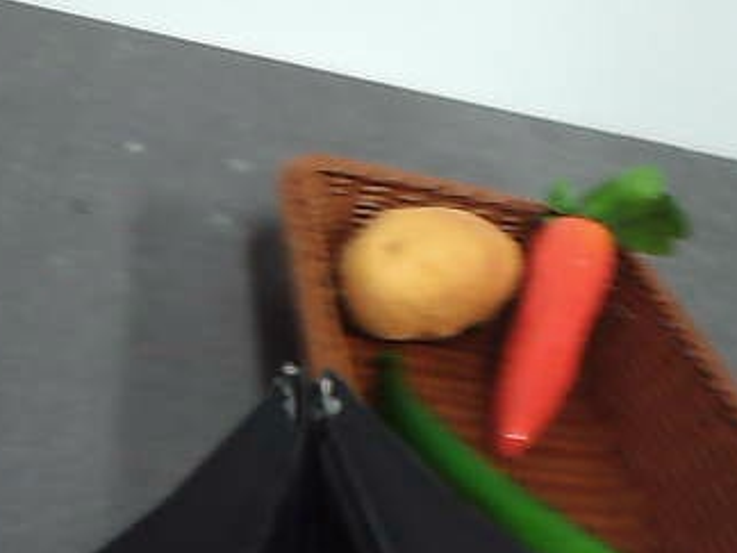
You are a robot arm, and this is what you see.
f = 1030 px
What's the distance from my viewpoint to the orange carrot located at (558,331)? Use millimetres. No need to be exact. Format: JSON
Answer:
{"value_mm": 473}
I'd like to know the distance between the surface at (501,365) and the tan potato located at (428,271). Use millimetres. No need to be exact. Format: JSON
Answer:
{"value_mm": 54}
In terms of distance to the camera, which is greater: the surface at (542,401) or the surface at (237,508)? Format: JSON
Answer:
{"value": "surface at (542,401)"}
I need to know: is the surface at (690,171) over 1000 millimetres from the camera? Format: JSON
Answer:
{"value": false}
Let me know the depth of the tan potato located at (428,271). Use millimetres. No need to be exact. Format: JSON
Answer:
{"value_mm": 461}
Does the surface at (619,356) appear deeper in the image than the surface at (706,460)? Format: JSON
Answer:
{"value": true}
Camera distance of the surface at (103,510)? Use millimetres. No need to be exact. Format: JSON
Answer:
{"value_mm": 364}
What's the range from the camera to the surface at (501,365)? Use millimetres. No need to be exact. Format: JSON
Answer:
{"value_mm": 472}
